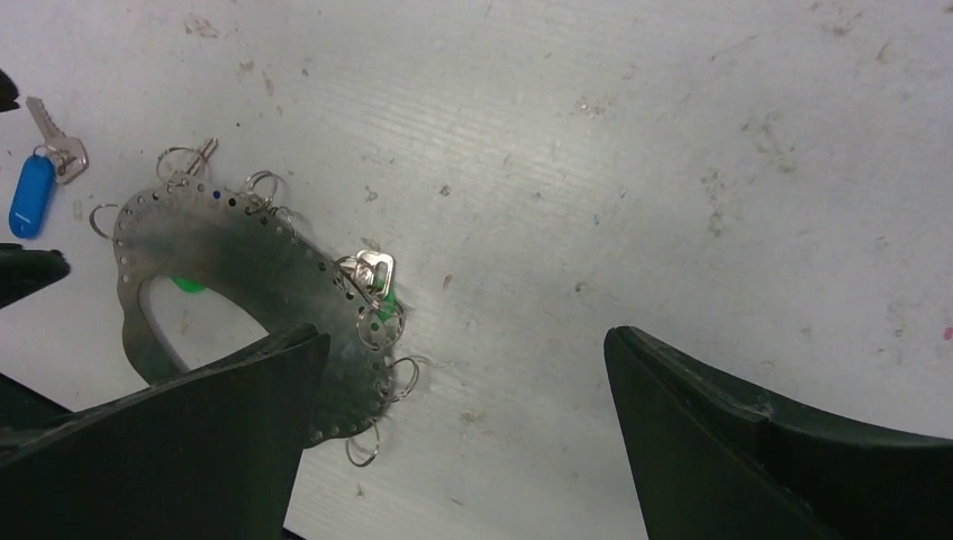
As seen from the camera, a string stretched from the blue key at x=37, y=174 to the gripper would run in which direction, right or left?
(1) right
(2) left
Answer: (1)
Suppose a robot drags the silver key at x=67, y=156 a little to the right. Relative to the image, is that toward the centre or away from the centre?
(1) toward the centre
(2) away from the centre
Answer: (1)
